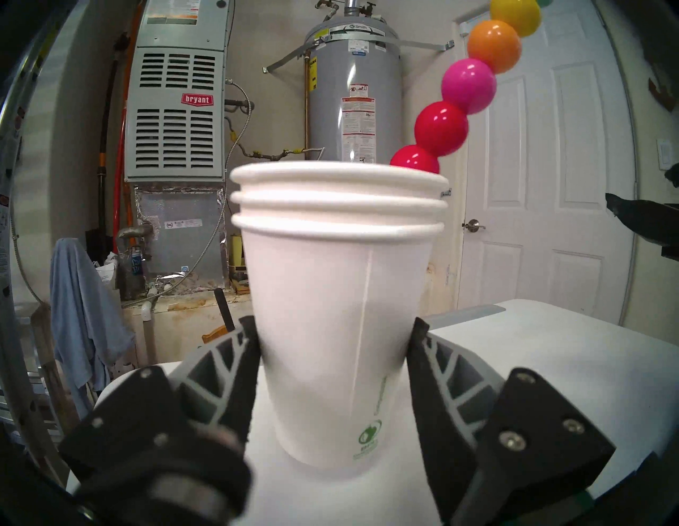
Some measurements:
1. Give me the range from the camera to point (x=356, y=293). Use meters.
Around 0.070 meters.
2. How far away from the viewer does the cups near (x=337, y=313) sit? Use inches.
Around 2.9 inches.
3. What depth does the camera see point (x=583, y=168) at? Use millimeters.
Around 853 millimeters.
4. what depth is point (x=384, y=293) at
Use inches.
Around 2.8 inches.
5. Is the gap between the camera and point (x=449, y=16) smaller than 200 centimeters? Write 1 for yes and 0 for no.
1
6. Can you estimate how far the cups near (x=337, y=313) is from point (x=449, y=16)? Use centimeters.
Around 196.2 centimeters.
